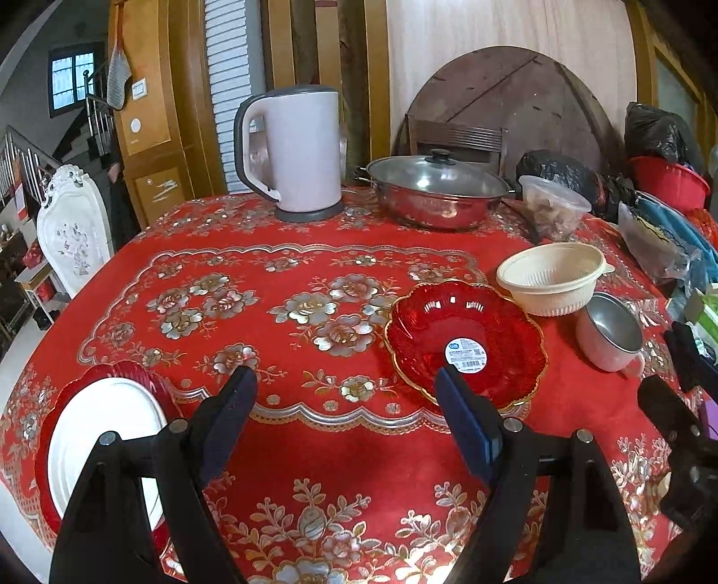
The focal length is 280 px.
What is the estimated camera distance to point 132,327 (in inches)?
11.58

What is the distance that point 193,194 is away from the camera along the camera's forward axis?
99.2cm

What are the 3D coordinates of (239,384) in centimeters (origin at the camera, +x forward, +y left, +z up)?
(9.9, 4.1, -3.5)

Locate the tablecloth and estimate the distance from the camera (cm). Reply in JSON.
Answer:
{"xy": [278, 288], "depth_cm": 34.3}

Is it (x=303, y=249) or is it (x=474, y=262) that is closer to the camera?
(x=474, y=262)

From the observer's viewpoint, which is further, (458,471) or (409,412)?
(409,412)

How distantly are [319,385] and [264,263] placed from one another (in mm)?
221

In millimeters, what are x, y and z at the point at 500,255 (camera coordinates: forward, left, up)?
(384, -244, 61)

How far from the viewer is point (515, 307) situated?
25.7 centimetres

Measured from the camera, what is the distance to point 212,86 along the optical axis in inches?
30.60

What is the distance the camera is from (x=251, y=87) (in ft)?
2.605

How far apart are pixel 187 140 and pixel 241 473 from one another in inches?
46.30

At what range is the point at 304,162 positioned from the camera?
429mm

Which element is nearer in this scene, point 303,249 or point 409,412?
point 409,412

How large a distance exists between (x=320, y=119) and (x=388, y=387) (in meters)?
0.408

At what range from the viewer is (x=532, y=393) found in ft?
0.590

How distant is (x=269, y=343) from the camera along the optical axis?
27.5cm

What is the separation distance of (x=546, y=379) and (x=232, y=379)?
0.277 meters
